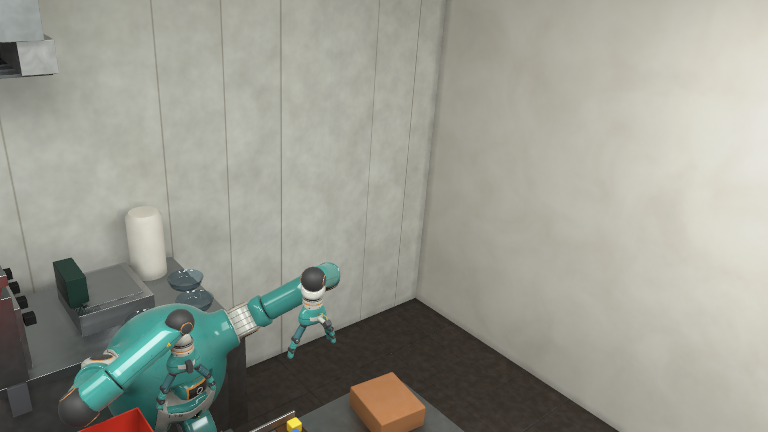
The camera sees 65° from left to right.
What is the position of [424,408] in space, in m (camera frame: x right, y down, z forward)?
(0.130, 0.617, 1.935)

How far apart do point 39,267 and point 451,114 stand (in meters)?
2.299

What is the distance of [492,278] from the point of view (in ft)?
12.009

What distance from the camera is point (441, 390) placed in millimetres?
3404

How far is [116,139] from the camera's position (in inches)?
99.47

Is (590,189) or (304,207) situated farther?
(304,207)

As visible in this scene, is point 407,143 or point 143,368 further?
point 407,143

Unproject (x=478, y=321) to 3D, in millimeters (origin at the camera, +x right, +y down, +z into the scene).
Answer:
(601, 671, 3837)

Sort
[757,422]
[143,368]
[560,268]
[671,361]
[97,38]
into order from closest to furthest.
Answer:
[143,368], [97,38], [757,422], [671,361], [560,268]

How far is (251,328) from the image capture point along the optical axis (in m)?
2.015

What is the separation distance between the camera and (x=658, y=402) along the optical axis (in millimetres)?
2984

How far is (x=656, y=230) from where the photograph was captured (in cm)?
279.4

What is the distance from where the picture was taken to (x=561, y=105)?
303.1 centimetres

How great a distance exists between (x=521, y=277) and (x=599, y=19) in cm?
145.7

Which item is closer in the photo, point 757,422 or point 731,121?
point 731,121

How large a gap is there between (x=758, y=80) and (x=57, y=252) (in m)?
2.912

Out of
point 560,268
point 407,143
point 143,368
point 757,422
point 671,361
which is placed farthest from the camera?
point 407,143

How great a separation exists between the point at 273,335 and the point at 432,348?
3.226ft

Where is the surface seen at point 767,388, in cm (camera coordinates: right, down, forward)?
(163.4, 73.5, 257.1)

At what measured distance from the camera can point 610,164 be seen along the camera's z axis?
9.508 ft

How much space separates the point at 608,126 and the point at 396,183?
4.376 ft

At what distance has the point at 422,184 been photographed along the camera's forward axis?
3.892 m

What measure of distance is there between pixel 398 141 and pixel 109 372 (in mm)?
2426
